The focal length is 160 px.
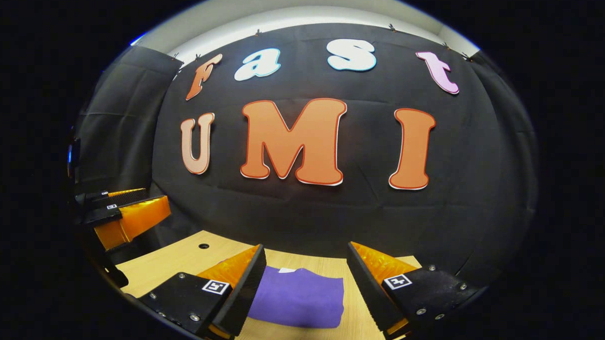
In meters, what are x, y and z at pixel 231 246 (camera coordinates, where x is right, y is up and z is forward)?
(-0.324, -0.396, 0.607)

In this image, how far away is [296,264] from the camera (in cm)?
53.0

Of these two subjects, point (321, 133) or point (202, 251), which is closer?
point (321, 133)

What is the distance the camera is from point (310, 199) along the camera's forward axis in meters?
0.518

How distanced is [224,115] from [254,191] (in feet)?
1.122

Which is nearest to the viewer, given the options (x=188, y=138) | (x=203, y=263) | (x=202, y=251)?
(x=203, y=263)

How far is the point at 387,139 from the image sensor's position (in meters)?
0.429

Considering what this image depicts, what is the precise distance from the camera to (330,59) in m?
0.425

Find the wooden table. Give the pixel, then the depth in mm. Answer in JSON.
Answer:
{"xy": [178, 258], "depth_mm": 399}

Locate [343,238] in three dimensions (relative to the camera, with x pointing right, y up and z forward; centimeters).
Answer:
(15.6, -28.8, 53.9)

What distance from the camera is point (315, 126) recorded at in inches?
17.99

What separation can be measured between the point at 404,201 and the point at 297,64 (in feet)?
2.122

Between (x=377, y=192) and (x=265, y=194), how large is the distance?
0.377m

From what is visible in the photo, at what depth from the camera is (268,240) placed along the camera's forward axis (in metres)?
0.613

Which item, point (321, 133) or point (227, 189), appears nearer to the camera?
point (321, 133)

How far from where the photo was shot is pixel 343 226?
0.525m

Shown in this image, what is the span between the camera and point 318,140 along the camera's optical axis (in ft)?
1.521

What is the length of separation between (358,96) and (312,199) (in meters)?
0.401
